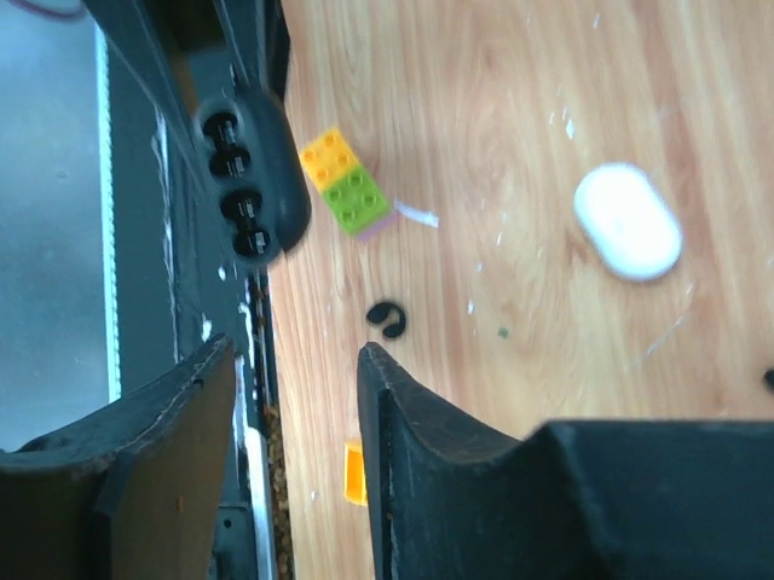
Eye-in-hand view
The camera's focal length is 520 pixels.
(1) Which lies at a smaller distance from the gripper's fingertips, the shut white oval pod at (628, 221) or the yellow-and-green brick at (348, 181)?
Solution: yellow-and-green brick
(2) To put the wireless bluetooth earbuds at (383, 313) where the shut white oval pod at (628, 221) is, should it go right or left in the photo?
Solution: right
(3) To place the shut white oval pod at (628, 221) at the wireless bluetooth earbuds at (383, 313), would a person move it down or up in the picture?
Solution: down
